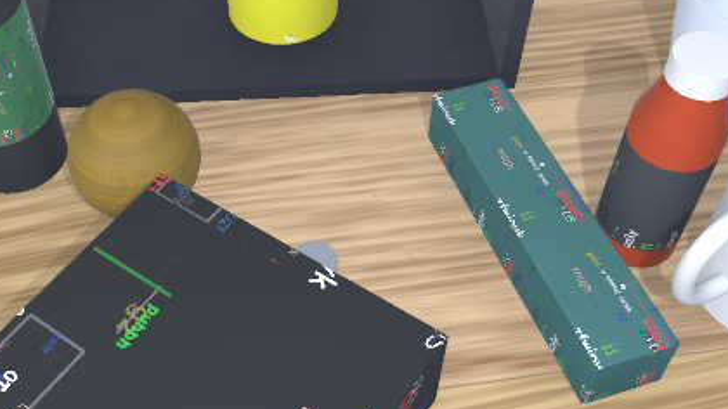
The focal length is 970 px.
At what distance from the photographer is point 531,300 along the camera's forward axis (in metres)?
0.494

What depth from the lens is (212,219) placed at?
0.456 metres

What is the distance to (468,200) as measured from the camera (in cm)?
53.9

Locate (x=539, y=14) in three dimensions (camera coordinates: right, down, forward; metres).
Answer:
(0.113, -0.123, 0.645)

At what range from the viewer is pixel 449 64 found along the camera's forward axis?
23.56 inches

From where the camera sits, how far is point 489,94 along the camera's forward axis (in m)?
0.548

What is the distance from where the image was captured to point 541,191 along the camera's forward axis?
505mm

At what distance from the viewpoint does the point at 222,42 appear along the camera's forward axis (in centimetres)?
60.6

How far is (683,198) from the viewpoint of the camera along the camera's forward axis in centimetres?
47.8

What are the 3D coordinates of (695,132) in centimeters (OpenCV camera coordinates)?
(14.6, -3.2, 44.7)

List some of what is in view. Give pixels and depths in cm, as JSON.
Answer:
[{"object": "ball", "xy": [130, 148], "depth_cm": 47.7}]
